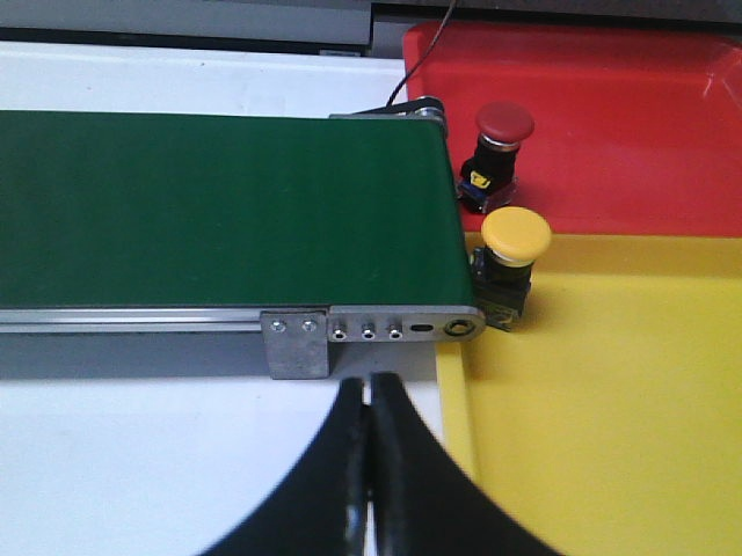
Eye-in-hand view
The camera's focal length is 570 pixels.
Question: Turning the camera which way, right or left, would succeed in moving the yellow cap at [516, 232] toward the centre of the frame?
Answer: right

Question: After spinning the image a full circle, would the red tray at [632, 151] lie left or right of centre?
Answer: right

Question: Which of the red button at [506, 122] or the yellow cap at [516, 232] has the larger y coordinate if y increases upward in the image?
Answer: the red button

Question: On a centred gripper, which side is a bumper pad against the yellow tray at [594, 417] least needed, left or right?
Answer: left

